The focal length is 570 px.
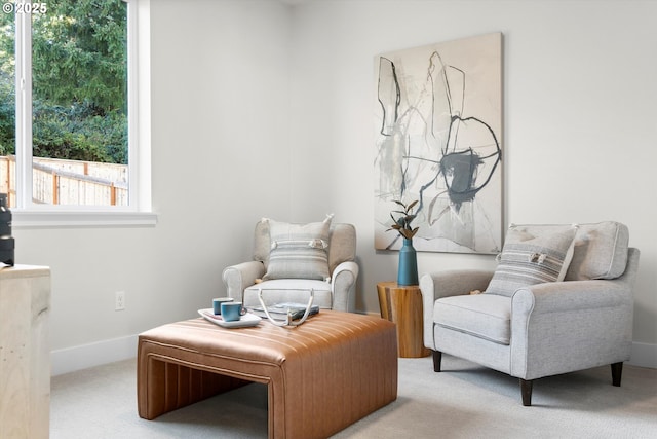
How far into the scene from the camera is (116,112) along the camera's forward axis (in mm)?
3709

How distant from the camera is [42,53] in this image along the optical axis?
330 centimetres

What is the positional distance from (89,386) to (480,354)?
80.1 inches

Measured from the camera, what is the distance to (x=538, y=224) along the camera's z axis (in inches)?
144

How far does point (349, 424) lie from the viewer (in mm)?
2430

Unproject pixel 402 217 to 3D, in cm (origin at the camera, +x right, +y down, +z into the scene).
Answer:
(51, -1, 394)

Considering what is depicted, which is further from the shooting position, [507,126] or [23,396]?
[507,126]

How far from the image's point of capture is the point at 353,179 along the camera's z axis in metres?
4.59

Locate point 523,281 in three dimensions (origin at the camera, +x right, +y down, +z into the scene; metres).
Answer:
(1.05, 0.33, 3.12)

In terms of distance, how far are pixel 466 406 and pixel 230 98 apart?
2841 mm

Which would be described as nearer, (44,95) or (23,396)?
(23,396)

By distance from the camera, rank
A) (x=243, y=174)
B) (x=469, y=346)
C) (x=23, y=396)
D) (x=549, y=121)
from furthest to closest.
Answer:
(x=243, y=174) → (x=549, y=121) → (x=469, y=346) → (x=23, y=396)

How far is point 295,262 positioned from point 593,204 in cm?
196

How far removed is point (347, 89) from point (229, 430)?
3003 millimetres

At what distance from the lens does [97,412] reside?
2609mm

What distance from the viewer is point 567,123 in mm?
3625

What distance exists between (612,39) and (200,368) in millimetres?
3008

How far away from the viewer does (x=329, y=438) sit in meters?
2.30

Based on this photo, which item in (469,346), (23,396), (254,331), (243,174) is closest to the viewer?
(23,396)

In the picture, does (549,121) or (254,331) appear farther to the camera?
(549,121)

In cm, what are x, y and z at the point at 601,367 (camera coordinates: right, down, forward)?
(161, 87, 339)

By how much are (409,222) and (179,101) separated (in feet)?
5.88

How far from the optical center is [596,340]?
283cm
